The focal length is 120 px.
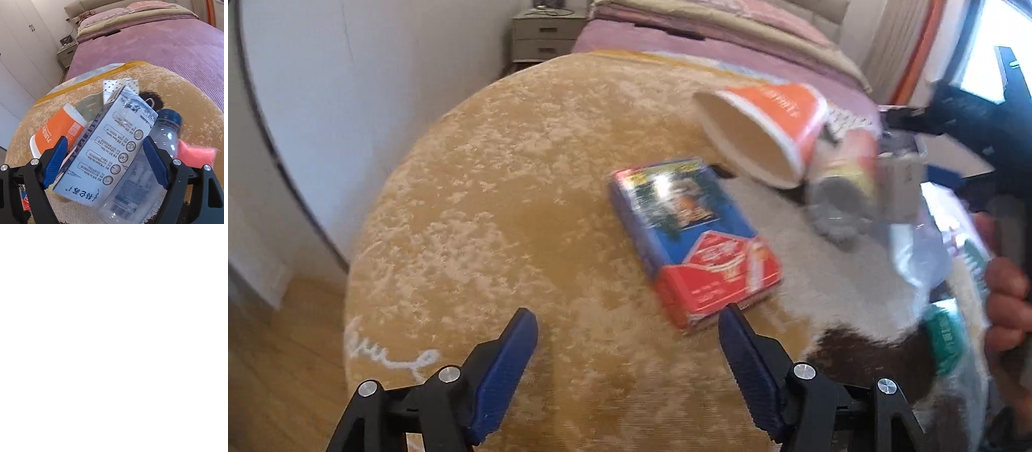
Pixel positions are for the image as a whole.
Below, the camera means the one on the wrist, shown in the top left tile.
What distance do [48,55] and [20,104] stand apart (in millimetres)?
1053

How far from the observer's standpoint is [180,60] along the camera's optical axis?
518mm

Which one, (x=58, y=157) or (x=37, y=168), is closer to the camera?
(x=37, y=168)

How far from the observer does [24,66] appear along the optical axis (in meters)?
1.048

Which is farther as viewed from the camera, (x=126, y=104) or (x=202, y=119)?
(x=202, y=119)

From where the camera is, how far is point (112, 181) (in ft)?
0.315

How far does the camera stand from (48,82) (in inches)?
58.91

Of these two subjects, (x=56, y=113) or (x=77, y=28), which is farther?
(x=77, y=28)

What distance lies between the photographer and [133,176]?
10.4 cm

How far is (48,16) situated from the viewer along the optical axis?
1.361m

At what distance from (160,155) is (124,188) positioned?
0.053 meters

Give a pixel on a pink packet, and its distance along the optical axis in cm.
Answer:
(194, 157), 11.0 cm

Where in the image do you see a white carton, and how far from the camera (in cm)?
(107, 150), 10.0 cm

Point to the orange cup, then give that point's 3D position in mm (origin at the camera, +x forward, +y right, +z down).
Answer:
(58, 130), at (174, -86, 29)

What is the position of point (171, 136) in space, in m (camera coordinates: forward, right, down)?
(0.124, 0.070, 0.029)

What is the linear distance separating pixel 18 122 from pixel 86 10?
182.5 cm

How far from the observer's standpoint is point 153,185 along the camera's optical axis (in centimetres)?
9.4

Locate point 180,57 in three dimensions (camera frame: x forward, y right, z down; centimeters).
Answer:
(53.3, 39.2, -30.4)

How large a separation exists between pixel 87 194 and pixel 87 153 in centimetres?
4.0

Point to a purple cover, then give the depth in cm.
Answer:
(174, 44), 63.1 cm

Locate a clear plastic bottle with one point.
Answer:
(136, 182)

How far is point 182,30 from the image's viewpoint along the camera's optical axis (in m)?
0.741
